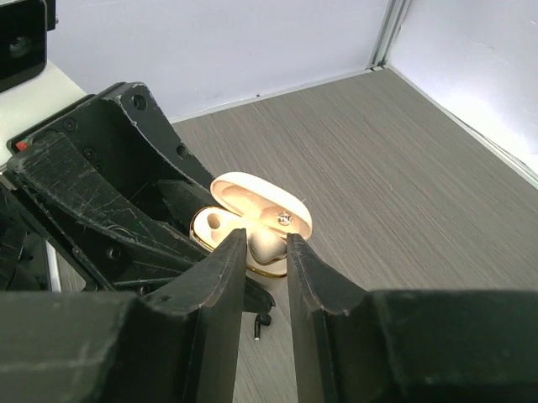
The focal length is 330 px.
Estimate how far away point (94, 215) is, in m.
0.14
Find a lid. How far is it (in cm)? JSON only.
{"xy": [244, 193], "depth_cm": 15.5}
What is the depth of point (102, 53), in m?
0.51
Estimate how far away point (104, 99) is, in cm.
15.4
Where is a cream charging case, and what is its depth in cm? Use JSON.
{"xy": [256, 206], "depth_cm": 15.8}
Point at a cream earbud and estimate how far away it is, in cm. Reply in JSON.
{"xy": [267, 247], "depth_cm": 15.1}
